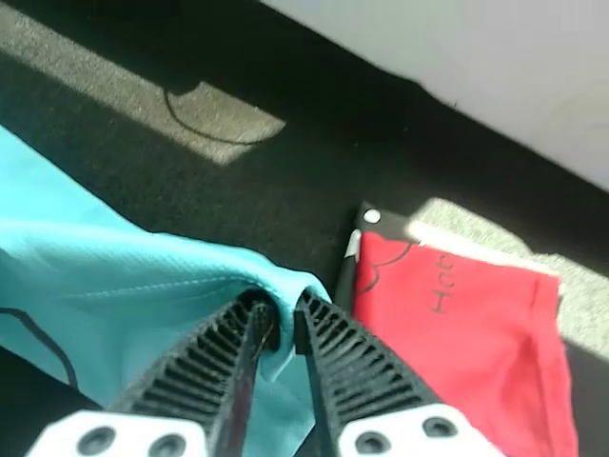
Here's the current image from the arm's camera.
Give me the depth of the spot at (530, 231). 16.3in
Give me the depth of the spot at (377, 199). 14.3in
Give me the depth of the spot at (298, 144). 14.0in
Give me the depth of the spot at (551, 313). 12.9in
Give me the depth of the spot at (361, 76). 15.9in
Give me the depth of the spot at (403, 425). 3.0in
